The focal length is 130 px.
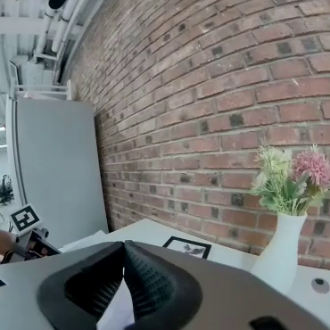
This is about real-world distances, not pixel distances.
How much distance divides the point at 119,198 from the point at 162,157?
48.3cm

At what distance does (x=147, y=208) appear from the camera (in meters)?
0.699

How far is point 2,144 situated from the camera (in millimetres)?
2629

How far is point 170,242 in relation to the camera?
1.521 ft

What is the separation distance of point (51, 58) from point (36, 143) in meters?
1.591

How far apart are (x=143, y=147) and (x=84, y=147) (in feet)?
1.440

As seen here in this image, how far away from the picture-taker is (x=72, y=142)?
72.0 cm

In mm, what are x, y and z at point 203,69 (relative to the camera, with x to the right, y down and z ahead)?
(153, -332, 446)

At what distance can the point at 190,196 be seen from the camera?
53.8 cm

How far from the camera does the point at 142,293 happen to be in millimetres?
67

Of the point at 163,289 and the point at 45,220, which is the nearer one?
the point at 163,289

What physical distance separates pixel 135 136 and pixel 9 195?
5.385 m

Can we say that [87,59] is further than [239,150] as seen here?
Yes

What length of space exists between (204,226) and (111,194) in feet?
2.264

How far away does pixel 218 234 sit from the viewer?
1.551 feet

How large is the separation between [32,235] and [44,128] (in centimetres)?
69.9

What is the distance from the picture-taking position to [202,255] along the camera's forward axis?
39.1 cm

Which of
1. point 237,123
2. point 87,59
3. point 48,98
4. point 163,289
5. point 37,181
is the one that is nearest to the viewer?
point 163,289

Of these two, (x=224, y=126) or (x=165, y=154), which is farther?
(x=165, y=154)

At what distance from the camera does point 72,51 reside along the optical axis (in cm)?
123.7

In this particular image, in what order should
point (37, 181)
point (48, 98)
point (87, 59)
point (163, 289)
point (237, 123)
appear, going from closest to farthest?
point (163, 289) < point (237, 123) < point (37, 181) < point (48, 98) < point (87, 59)

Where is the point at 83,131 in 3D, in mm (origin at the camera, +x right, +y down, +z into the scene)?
(-530, -236, 781)

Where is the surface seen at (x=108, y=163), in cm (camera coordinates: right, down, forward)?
(-40.0, -1.3, 90.9)
